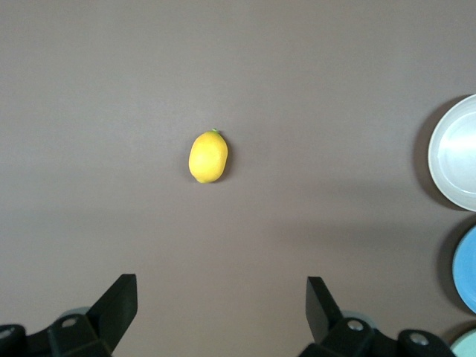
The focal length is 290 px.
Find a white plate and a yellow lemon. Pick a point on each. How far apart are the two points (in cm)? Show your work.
White plate: at (455, 152), depth ≈ 48.1 cm
Yellow lemon: at (209, 156), depth ≈ 46.7 cm
Difference across the image ≈ 41.2 cm
Depth difference = 48.1 - 46.7 = 1.4 cm
Straight-line distance = sqrt(difference across the image^2 + depth difference^2) = sqrt(41.2^2 + 1.4^2) = 41.2 cm
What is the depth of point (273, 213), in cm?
52.3
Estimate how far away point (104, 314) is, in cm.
11.7
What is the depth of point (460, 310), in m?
0.52
